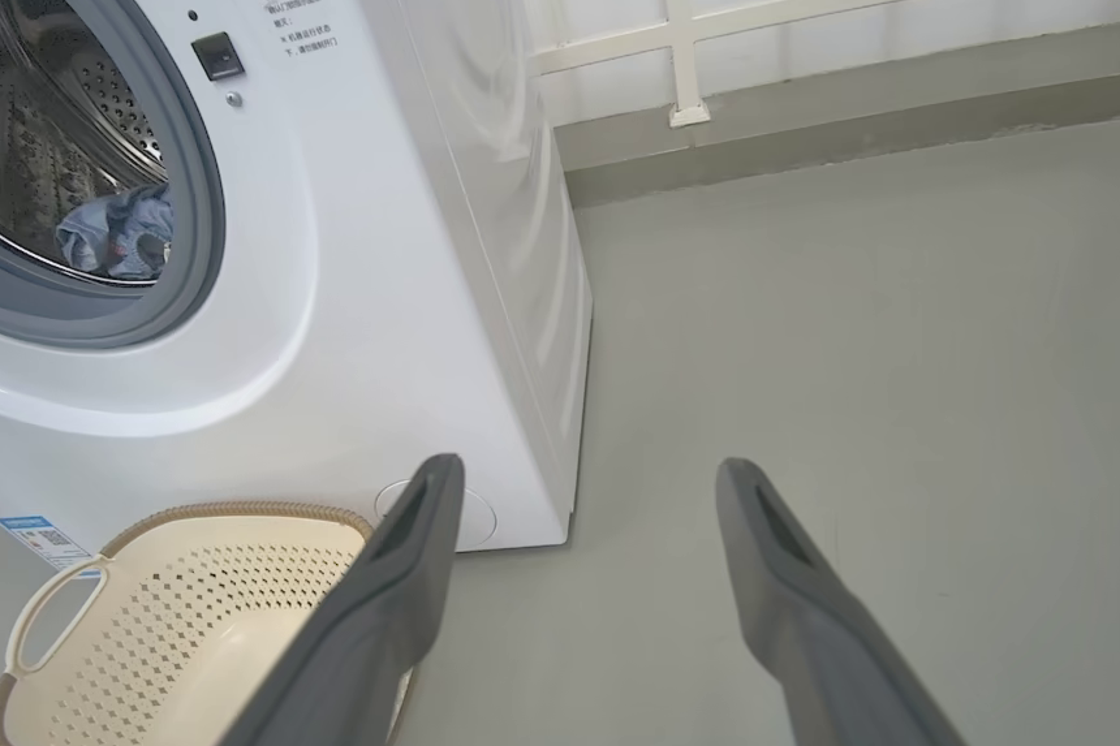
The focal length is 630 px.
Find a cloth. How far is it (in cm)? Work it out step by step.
Pixel: (116, 232)
Edge pixels: (108, 196), (126, 279)
Apparent size = sqrt((126 - 108)^2 + (279 - 196)^2) = 85 px
True size ≈ 7.0 cm
Distance from the camera = focal length * true size / apparent size = 630 * 7.0 / 85 = 51.9 cm
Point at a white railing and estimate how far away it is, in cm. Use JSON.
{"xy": [689, 27], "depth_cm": 102.6}
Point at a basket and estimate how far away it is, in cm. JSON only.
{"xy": [110, 718], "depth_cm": 51.9}
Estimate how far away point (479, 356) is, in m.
0.43
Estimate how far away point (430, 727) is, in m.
0.48
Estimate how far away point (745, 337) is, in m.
0.76
